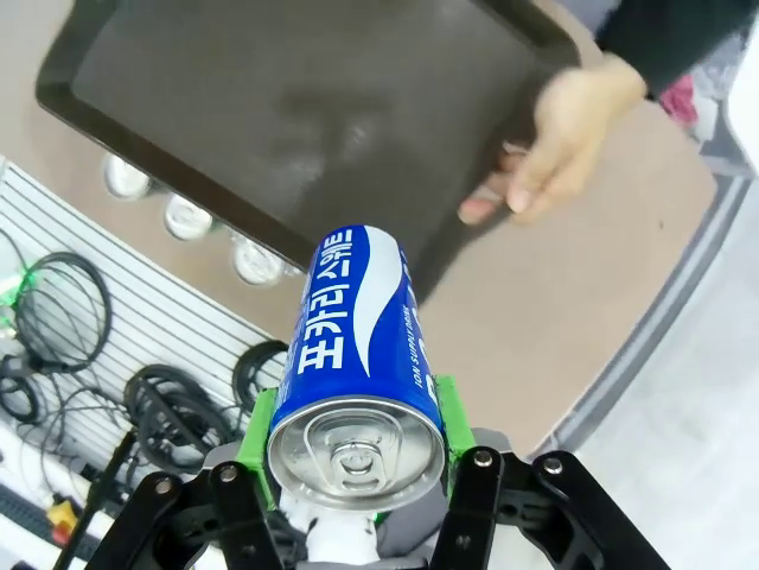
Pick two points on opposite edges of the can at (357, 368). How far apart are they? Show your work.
Real size ≈ 4.8 cm
Opposite edges: (288, 356), (433, 382)
Size in pixels = √((433 - 288)² + (382 - 356)²) = 147 px
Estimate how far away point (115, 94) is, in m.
0.28
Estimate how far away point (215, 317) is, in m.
0.70
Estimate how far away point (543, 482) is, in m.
0.10
